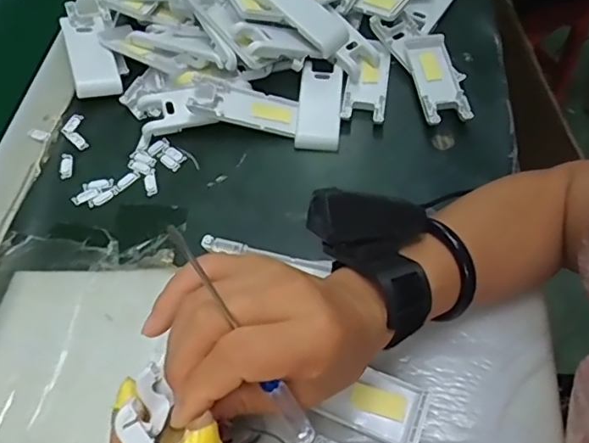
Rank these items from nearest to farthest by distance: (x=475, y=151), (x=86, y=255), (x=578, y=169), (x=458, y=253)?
(x=458, y=253) < (x=578, y=169) < (x=86, y=255) < (x=475, y=151)

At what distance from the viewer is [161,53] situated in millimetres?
501

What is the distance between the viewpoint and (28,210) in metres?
0.438

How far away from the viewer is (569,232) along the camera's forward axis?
368 millimetres

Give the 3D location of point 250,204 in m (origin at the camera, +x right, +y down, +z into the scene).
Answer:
(-0.036, -0.014, 0.449)

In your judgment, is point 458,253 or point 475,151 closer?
point 458,253

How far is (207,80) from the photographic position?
1.544 feet

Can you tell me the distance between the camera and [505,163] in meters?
0.446

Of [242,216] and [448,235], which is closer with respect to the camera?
[448,235]

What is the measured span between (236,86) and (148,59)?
0.273ft

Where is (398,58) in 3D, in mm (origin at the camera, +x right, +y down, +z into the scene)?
(102, -158, 508)

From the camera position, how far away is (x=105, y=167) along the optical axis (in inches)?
18.22

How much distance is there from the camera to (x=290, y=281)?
0.832 ft

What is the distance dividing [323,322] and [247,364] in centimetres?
3.8

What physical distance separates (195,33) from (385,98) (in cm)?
18.6

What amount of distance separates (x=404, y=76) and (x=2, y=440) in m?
0.419

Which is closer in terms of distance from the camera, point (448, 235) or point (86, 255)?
point (448, 235)

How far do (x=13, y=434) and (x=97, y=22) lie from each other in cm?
37.5

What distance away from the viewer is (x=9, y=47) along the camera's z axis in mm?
744

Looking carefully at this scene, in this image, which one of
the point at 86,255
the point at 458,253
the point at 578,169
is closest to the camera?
the point at 458,253

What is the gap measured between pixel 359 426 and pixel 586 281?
6.51 inches

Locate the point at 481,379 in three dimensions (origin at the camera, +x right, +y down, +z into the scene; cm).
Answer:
(12.7, 10.7, 35.8)

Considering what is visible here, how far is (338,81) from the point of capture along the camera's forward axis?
498 mm
